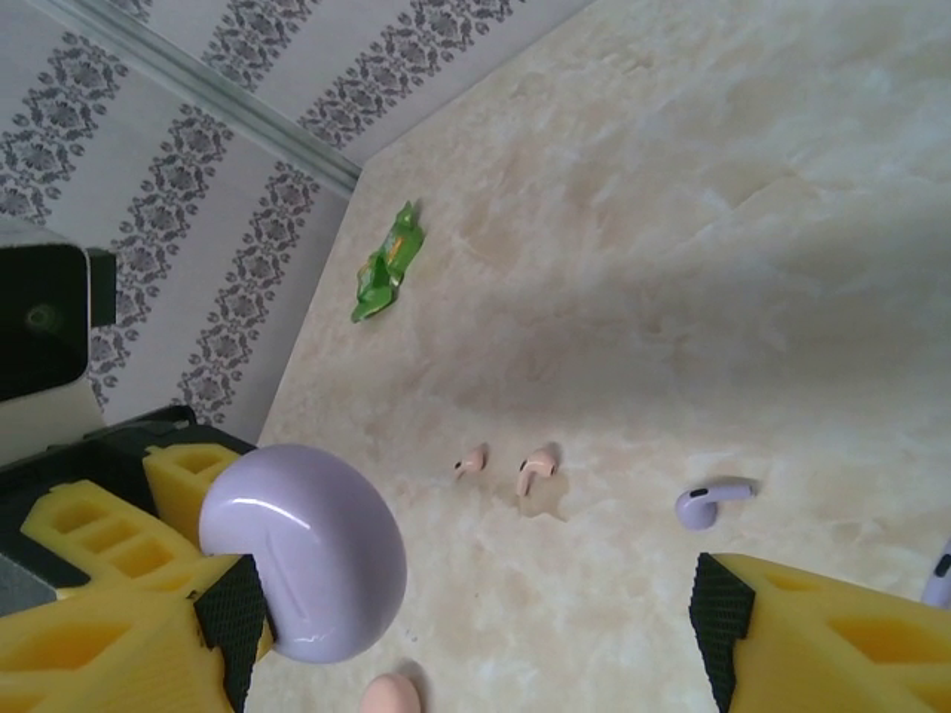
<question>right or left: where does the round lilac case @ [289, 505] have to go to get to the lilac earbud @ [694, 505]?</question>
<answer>right</answer>
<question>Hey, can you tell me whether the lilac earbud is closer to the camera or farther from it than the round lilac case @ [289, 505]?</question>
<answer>farther</answer>
